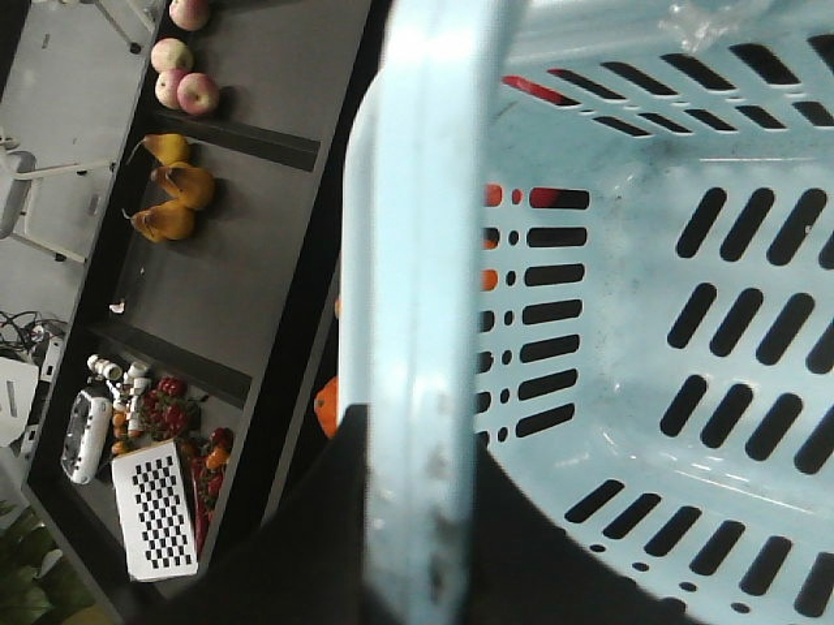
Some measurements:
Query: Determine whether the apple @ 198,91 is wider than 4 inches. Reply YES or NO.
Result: NO
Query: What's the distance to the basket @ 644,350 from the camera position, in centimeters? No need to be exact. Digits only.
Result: 30
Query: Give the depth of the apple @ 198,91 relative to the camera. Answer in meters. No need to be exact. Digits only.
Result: 1.20
